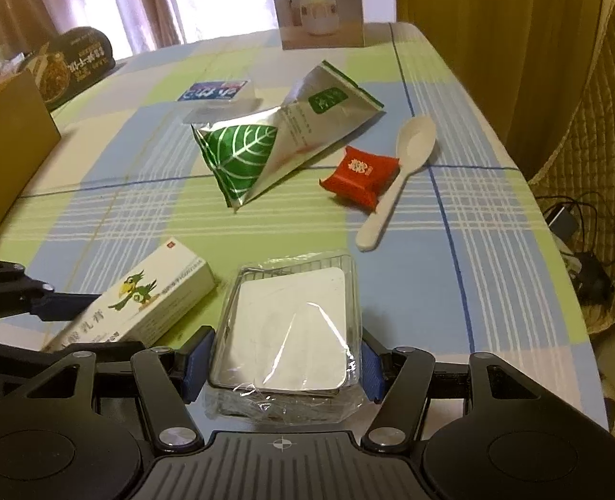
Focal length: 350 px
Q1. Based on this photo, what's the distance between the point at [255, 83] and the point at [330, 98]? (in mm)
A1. ~173 mm

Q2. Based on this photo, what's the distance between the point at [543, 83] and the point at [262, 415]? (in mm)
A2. ~885 mm

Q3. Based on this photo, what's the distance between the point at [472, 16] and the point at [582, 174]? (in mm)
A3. ~404 mm

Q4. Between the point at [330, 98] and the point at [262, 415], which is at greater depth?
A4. The point at [330, 98]

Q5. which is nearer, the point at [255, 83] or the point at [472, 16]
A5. The point at [255, 83]

